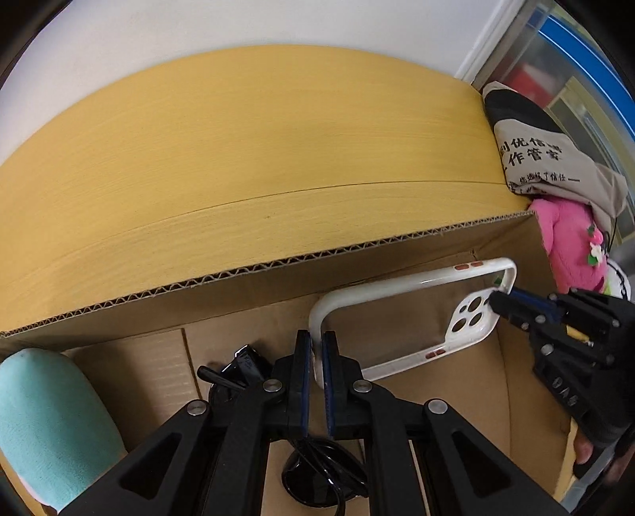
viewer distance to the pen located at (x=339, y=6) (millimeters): not visible
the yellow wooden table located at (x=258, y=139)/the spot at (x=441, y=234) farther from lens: yellow wooden table located at (x=258, y=139)
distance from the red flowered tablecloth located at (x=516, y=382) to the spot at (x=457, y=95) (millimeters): can't see any red flowered tablecloth
